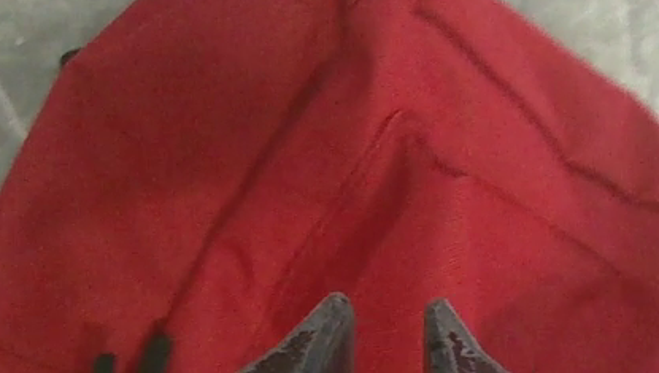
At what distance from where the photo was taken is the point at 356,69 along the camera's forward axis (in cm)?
21.5

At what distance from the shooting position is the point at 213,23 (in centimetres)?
22.9

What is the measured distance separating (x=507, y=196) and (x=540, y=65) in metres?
0.060

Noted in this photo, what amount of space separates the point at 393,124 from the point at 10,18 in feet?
0.471

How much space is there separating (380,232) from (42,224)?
0.105 m

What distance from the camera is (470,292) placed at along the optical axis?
0.254 meters

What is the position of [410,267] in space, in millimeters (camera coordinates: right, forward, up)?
(27, 219, -26)

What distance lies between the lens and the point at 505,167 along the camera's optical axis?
265 millimetres

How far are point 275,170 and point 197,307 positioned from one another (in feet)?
0.180

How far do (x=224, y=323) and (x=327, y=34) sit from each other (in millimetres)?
102

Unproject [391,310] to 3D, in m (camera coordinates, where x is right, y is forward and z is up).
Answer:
(0.021, 0.220, -0.040)

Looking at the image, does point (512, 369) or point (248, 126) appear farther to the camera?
point (512, 369)

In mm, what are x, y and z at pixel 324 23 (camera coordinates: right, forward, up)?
(-1, 222, 51)

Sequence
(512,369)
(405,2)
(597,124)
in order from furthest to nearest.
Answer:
(597,124) → (512,369) → (405,2)

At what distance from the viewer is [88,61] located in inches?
9.18

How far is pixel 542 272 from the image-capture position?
27.9 centimetres

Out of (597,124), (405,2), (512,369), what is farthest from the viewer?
(597,124)

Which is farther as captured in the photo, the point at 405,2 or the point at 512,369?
the point at 512,369

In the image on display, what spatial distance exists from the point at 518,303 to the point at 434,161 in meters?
0.087

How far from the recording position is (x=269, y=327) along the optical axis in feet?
0.772

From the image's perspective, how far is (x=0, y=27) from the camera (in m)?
0.258

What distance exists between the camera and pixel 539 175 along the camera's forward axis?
0.280m
